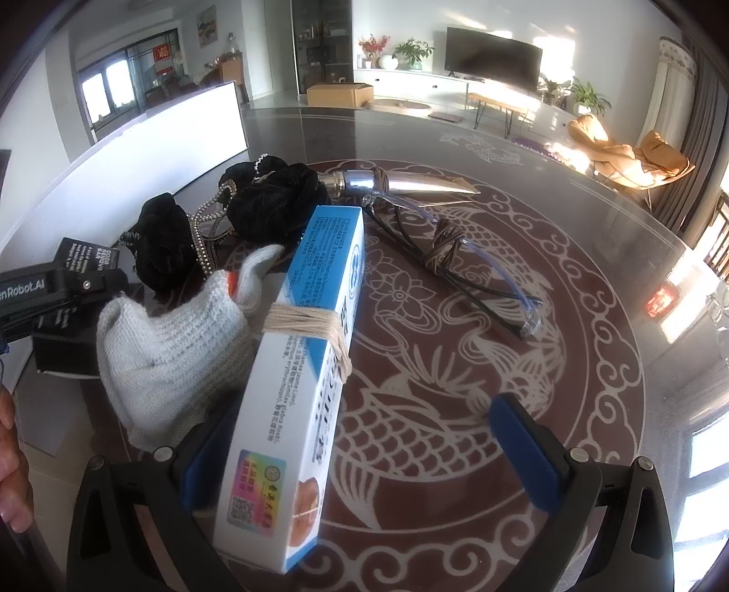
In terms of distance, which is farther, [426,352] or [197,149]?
[197,149]

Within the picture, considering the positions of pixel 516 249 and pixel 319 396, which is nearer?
pixel 319 396

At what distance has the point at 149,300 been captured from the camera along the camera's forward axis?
152mm

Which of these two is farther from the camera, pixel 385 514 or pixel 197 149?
pixel 197 149

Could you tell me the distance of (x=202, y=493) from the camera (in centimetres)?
6.1

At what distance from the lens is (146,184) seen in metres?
0.20

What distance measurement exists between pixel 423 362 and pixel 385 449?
0.142 ft

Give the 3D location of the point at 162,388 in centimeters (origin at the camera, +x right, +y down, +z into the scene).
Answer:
(-7.7, 2.8, 8.1)

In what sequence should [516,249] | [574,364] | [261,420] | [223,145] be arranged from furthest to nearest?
[223,145]
[516,249]
[574,364]
[261,420]

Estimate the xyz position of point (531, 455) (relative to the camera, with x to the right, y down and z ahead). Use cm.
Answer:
(5.1, 4.5, 7.0)

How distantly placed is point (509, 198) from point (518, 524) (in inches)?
9.63

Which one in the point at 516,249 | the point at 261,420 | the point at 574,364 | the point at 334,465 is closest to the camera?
the point at 261,420

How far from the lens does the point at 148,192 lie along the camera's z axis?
0.21 m

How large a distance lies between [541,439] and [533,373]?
0.194ft

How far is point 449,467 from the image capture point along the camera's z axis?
0.323 ft

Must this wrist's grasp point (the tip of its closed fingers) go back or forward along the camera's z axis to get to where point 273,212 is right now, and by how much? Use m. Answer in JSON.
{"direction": "forward", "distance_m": 0.021}

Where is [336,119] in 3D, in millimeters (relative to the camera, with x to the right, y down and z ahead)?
(-51, -304, 365)

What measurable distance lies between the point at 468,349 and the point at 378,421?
56 millimetres

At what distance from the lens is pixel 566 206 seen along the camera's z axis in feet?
0.72

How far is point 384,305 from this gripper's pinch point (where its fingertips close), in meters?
0.04

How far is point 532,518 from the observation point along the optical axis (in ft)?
0.26

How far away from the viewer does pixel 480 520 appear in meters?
0.08

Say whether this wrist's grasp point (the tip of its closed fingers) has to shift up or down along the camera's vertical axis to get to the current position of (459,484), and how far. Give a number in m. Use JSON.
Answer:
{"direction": "down", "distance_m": 0.032}

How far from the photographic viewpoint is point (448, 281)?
0.491 feet

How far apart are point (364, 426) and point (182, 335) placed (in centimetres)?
8.0

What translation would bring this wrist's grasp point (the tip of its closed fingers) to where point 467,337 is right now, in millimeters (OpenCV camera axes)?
(48, -24, 5)

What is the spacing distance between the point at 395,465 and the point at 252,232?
0.14 metres
